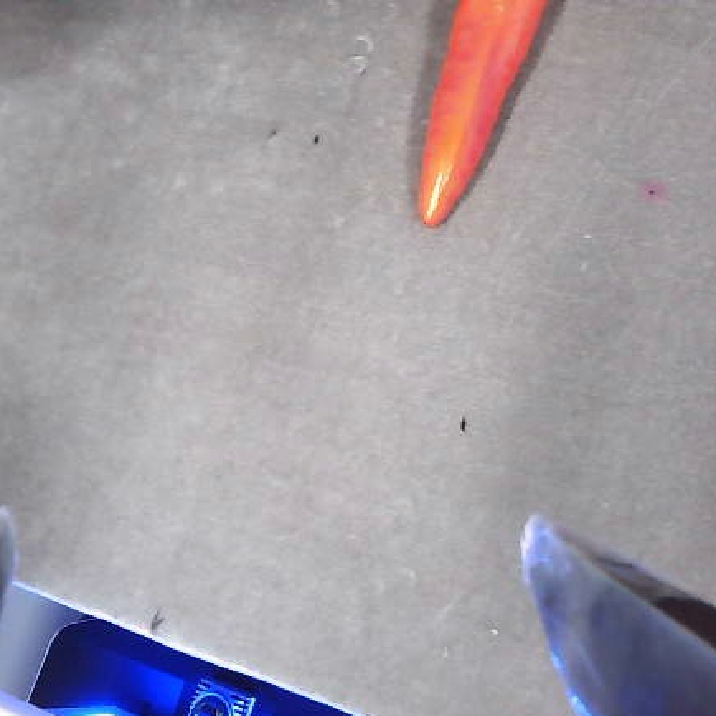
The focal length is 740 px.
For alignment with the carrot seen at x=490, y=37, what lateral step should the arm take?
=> About 9.7 cm right, I think.
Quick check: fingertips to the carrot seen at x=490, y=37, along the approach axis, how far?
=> Roughly 25.5 cm.
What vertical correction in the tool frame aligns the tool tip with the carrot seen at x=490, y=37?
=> Just 10.0 cm up.
